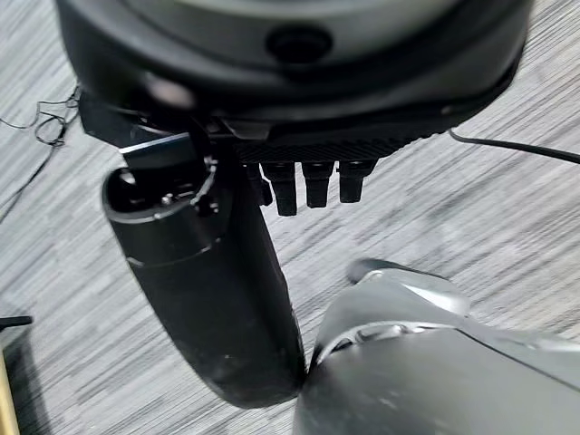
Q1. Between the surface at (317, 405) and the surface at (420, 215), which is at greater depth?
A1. surface at (420, 215)

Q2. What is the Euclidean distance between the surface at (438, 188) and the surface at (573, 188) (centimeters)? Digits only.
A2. 22.4

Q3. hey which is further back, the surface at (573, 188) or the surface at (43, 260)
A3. surface at (43, 260)

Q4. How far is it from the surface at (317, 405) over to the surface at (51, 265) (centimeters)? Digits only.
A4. 115.6

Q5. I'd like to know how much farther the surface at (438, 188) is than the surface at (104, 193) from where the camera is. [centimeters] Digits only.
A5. 51.7

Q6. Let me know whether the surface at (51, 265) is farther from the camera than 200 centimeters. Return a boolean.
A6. False

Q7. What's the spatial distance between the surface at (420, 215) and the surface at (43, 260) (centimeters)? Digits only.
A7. 118.0

